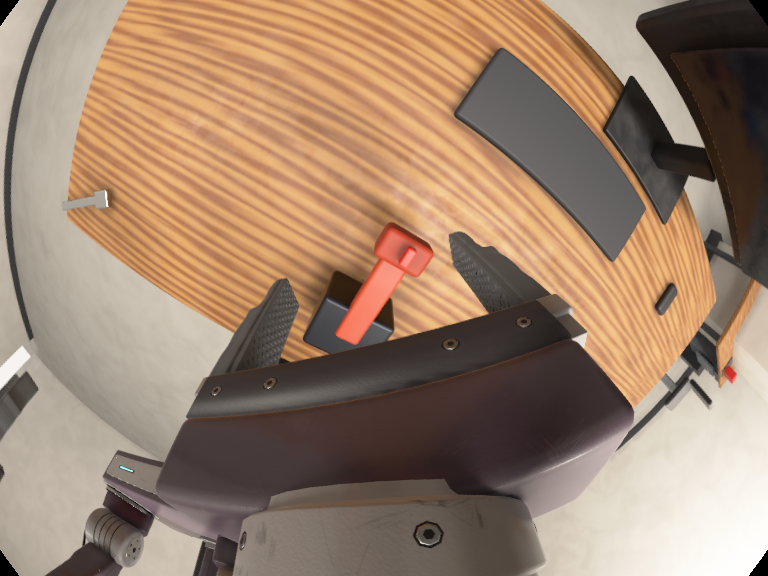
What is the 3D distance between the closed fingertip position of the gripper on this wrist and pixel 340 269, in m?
0.312

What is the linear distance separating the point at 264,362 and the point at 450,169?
40.3 cm

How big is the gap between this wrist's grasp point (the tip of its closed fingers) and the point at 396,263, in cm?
17.2

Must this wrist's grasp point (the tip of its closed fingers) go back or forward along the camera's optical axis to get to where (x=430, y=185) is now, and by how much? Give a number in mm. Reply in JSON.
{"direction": "forward", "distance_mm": 241}

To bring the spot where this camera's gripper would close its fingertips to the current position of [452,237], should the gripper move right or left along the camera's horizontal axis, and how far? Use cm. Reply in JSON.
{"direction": "right", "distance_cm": 5.2}

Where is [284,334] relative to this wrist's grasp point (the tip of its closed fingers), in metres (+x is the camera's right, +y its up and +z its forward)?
(-0.049, -0.038, -0.029)

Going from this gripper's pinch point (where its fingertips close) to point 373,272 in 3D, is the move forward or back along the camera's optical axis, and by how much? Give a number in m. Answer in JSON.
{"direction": "forward", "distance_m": 0.189}

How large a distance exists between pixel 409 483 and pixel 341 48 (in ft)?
1.638

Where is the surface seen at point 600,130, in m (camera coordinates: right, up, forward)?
(0.416, 0.303, 0.363)

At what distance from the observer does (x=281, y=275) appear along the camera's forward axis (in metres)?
0.492

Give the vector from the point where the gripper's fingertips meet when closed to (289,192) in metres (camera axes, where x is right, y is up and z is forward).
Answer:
(-0.147, 0.146, 0.241)

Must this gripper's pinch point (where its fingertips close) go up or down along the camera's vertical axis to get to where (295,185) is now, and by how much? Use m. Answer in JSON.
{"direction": "up", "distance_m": 0.156}

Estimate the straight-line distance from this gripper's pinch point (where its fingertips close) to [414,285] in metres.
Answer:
0.326

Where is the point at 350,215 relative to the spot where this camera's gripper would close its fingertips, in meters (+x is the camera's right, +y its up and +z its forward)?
(-0.046, 0.108, 0.261)

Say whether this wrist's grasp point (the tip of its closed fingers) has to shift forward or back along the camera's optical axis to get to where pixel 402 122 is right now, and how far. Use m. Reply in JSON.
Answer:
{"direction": "forward", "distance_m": 0.195}

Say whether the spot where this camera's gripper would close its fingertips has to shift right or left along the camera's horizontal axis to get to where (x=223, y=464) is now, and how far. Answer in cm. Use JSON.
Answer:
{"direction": "left", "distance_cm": 2.7}

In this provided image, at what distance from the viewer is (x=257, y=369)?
0.078m

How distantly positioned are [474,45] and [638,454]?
445.2cm

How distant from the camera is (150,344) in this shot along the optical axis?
61.28 inches

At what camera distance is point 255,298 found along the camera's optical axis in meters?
0.512
